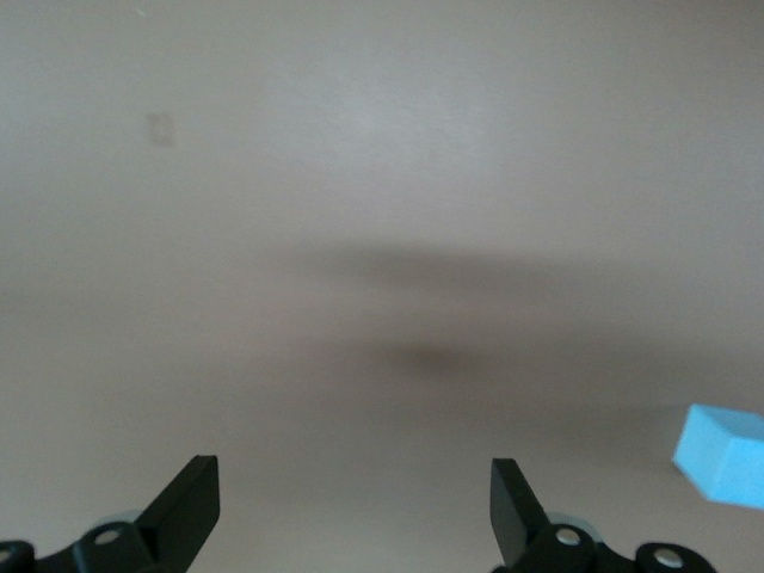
<question>Say whether the blue block is less than 20 inches from the pincer tips.</question>
<answer>Yep.</answer>
